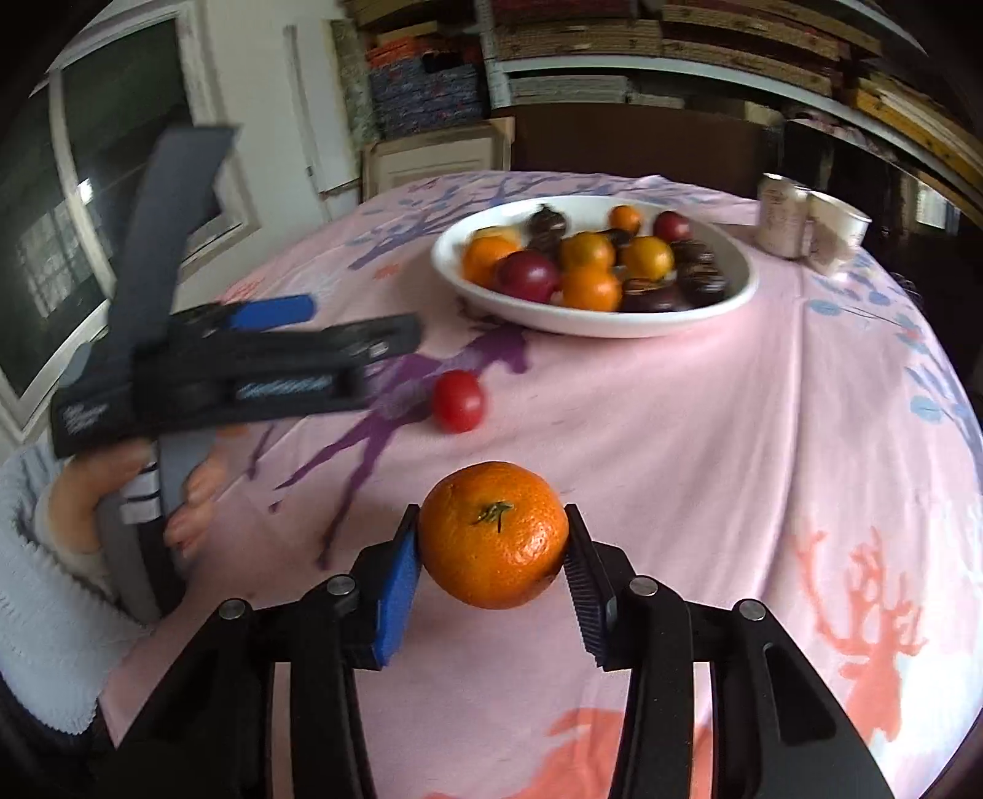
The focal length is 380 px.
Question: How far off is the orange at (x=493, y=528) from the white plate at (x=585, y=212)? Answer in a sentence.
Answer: The distance of the white plate at (x=585, y=212) from the orange at (x=493, y=528) is about 365mm.

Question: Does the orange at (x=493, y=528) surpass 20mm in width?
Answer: yes

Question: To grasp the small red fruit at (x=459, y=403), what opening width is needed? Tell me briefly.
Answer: Width-wise, the small red fruit at (x=459, y=403) comes in at 27mm.

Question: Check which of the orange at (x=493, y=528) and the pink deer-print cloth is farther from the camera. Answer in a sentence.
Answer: Of the orange at (x=493, y=528) and the pink deer-print cloth, the one sitting further away is the pink deer-print cloth.

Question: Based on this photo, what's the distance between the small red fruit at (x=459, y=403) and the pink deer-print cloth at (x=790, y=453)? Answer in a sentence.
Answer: The straight-line distance between the small red fruit at (x=459, y=403) and the pink deer-print cloth at (x=790, y=453) is 171mm.

